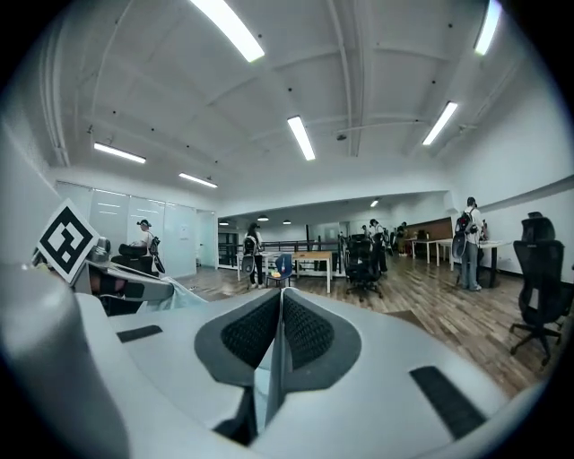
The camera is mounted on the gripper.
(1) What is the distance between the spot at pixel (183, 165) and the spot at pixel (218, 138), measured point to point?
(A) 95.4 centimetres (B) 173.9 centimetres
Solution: (B)
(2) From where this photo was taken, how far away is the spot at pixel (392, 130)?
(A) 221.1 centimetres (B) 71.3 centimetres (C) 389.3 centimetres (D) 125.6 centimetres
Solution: (A)
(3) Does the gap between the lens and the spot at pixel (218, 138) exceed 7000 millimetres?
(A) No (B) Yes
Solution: (A)
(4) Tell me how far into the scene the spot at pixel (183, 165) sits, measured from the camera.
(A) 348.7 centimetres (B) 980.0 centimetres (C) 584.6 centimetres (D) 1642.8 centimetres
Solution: (A)
